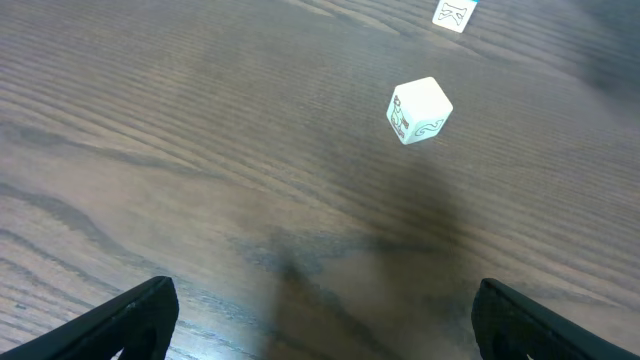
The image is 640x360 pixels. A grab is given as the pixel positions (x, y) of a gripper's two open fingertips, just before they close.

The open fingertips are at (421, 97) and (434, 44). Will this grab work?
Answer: No

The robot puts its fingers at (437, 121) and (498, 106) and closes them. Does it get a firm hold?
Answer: No

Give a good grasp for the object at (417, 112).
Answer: [[365, 104], [461, 130]]

